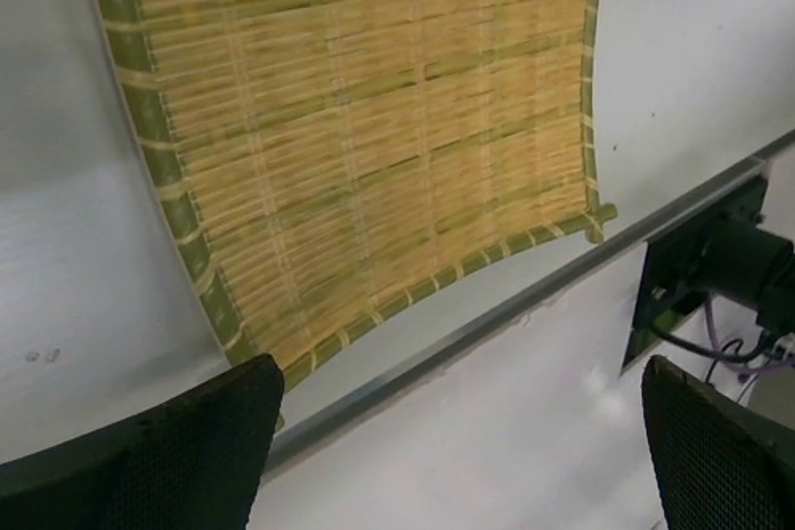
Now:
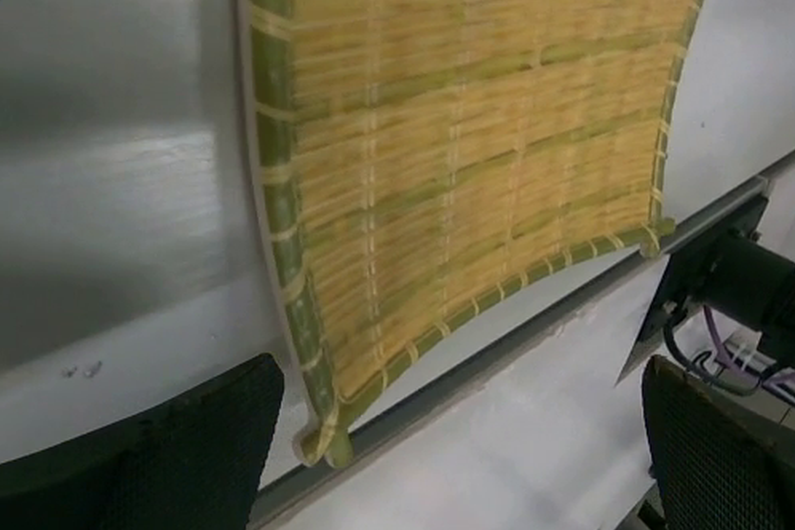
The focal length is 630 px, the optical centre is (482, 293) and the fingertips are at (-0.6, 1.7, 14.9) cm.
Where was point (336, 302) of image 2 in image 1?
[252, 294]
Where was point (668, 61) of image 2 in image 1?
[575, 60]
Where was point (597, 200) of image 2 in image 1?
[528, 193]
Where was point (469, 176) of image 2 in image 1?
[373, 182]
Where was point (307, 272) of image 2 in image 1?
[216, 269]
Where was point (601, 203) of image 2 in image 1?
[532, 196]
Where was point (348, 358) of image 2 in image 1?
[273, 341]
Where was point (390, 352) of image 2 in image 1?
[319, 337]
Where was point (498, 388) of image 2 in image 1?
[465, 374]
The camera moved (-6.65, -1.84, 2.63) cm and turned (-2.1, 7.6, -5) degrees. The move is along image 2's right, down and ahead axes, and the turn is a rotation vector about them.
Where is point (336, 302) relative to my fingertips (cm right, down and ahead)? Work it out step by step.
Match in image 1: (252, 294)
Lens distortion: small
Corrected for the turn = (252, 294) rotated by (2.1, -7.6, 5) degrees = (153, 245)
Shift in x = 153 - 336 = -183 px
Pixels from centre = 153 - 482 = -329 px
Depth = (focal length * move right - pixels from centre * move ahead) / shift = (630 * (-6.65) - (-329) * 2.63) / (-183) = (-4189.5 - (-865.27)) / (-183) = -3324.23 / (-183) = 18.2 cm
Right of the camera = (x - centre x) * depth / focal length = (336 - 482) * 18.2 / 630 = -4.2 cm
Down from the camera = (y - centre y) * depth / focal length = (302 - 293) * 18.2 / 630 = 0.3 cm
From the fingertips = (right, down, depth) - fingertips = (-4.2, 0.3, 18.2) - (-0.6, 1.7, 14.9) = (-3.6, -1.4, 3.3) cm
Is that point where the fingertips would close? no
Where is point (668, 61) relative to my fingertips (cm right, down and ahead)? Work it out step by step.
Match in image 1: (575, 60)
Lens distortion: small
Corrected for the turn = (575, 60) rotated by (2.1, -7.6, 5) degrees = (512, 42)
Shift in x = 512 - 668 = -156 px
Pixels from centre = 512 - 482 = 30 px
Depth = (focal length * move right - pixels from centre * move ahead) / shift = (630 * (-6.65) - 30 * 2.63) / (-156) = (-4189.5 - 78.9) / (-156) = -4268.4 / (-156) = 27.4 cm
Right of the camera ≈ 8.2 cm
Down from the camera ≈ -10.2 cm
From the fingertips = (right, down, depth) - fingertips = (8.2, -10.2, 27.4) - (-0.6, 1.7, 14.9) = (8.8, -11.9, 12.5) cm
Is that point where the fingertips would close? no
